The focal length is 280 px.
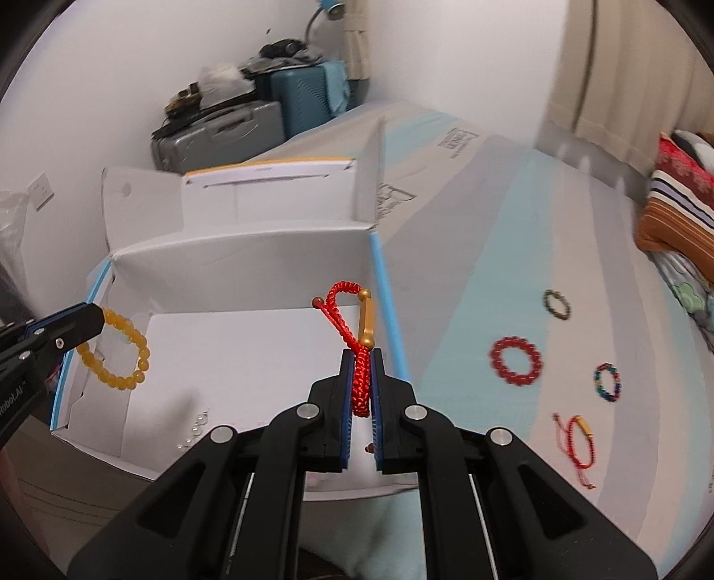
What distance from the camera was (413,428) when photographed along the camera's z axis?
0.067 meters

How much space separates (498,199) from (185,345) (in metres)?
0.708

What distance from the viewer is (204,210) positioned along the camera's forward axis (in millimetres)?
443

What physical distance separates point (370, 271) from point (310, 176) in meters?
0.278

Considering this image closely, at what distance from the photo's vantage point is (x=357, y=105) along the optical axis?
1.140 meters

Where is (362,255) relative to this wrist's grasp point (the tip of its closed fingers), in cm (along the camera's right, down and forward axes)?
(-0.4, -7.4, 16.4)

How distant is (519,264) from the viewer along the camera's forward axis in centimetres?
43.9

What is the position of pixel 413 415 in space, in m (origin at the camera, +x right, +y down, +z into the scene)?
(0.014, 0.035, 0.070)

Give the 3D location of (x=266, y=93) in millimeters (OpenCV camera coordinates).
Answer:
(-371, -749, 794)

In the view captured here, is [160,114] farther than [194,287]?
Yes

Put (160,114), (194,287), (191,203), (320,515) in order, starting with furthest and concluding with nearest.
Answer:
(160,114) > (191,203) > (194,287) > (320,515)

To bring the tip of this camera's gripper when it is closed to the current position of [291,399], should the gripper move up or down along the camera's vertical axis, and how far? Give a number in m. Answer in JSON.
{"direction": "down", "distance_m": 0.078}

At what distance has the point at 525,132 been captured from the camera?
868mm

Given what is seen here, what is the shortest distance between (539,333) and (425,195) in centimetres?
38.7

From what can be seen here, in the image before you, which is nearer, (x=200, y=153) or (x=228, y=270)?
(x=228, y=270)

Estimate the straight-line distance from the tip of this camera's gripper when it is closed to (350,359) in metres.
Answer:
0.021

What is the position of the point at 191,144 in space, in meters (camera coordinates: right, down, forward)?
(-0.498, -0.421, 0.593)

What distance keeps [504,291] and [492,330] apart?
8.7cm

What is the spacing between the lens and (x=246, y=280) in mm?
301

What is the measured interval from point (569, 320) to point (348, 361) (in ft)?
1.380

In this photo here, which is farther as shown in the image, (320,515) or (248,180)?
(248,180)

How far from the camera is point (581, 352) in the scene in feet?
1.024

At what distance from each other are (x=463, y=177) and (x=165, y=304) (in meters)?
0.734

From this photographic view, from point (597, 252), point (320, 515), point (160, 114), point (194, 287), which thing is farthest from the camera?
point (160, 114)

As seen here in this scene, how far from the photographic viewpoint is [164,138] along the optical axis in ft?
1.893

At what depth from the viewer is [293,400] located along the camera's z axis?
0.269 m

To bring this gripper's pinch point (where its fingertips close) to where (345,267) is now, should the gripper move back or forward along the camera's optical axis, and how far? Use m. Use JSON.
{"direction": "forward", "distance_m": 0.174}
